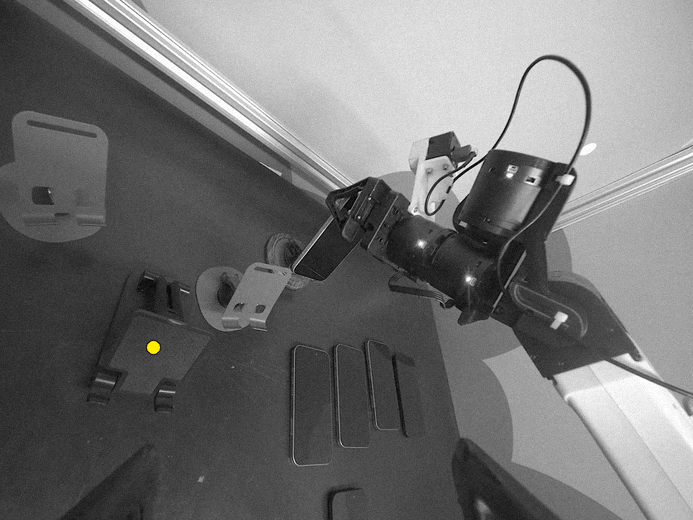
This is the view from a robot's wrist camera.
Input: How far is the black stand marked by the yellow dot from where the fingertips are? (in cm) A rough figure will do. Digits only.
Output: 19
